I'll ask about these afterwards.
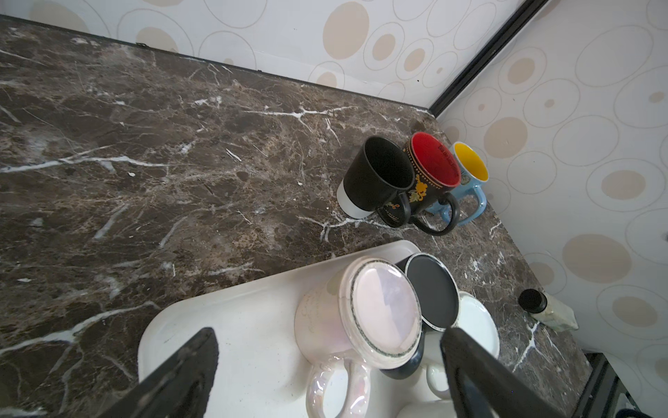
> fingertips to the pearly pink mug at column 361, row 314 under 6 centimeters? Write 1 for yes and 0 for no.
0
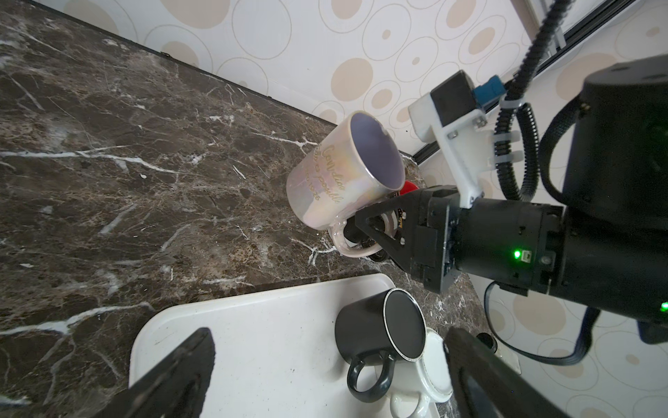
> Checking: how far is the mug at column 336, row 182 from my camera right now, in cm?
I'd say 22.6 centimeters.
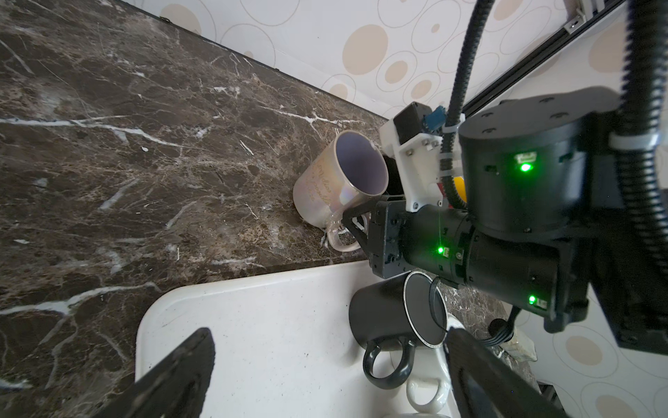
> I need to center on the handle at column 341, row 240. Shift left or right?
Going by the photo, right.
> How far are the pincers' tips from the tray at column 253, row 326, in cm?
roughly 18.3 centimeters
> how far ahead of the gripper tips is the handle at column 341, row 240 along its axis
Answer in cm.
Something like 22.2 centimeters.
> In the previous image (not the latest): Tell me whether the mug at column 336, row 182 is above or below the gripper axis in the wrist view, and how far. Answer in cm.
Offset is 0.9 centimeters up.
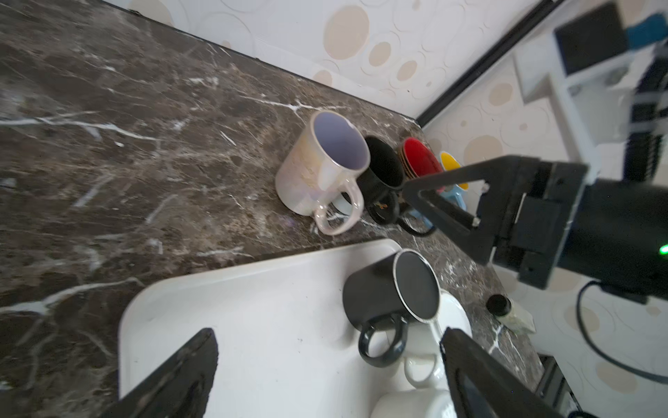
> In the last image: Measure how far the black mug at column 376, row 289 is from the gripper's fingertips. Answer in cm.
Around 18.9 centimeters, I'd say.
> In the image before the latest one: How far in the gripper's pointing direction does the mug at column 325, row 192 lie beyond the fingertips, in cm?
20.2 centimeters in the pointing direction.
